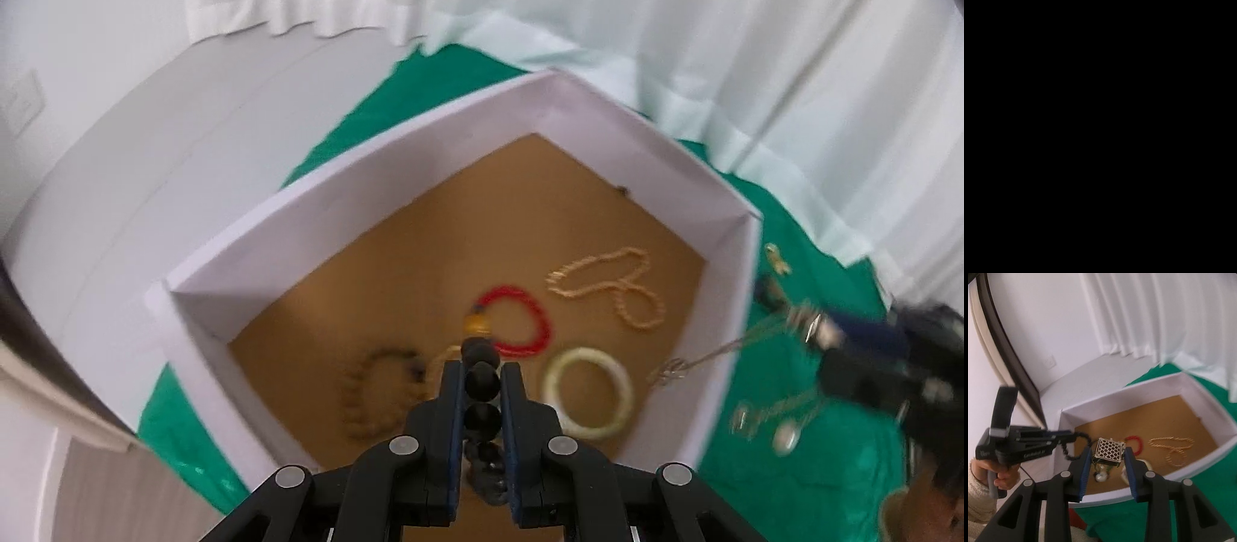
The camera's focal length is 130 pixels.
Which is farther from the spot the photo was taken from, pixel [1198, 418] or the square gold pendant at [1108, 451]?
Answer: pixel [1198, 418]
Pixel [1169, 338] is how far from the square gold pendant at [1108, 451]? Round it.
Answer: 0.65 m
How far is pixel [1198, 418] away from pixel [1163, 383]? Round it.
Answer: 0.18 m
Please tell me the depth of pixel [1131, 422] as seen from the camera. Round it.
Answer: 0.42 m
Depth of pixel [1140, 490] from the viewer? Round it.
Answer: 0.06 m
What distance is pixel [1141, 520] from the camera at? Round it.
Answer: 0.20 m
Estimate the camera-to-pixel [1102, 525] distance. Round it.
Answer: 0.21 m
